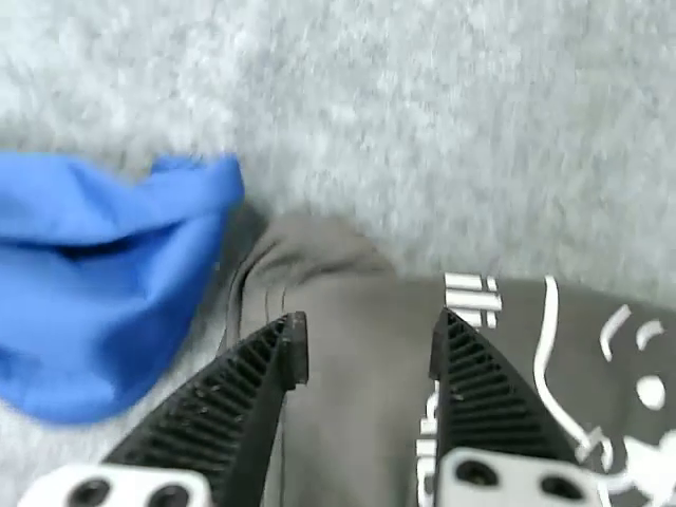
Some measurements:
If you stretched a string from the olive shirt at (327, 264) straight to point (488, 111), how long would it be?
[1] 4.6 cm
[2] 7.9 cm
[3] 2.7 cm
2
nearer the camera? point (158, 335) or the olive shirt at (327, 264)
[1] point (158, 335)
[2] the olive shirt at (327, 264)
1
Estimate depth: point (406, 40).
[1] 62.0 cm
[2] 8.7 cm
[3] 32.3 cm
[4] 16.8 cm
4
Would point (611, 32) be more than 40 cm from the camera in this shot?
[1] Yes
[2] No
2
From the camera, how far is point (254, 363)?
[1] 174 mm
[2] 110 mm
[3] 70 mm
2
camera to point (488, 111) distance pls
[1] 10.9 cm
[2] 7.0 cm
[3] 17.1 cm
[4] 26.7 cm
3
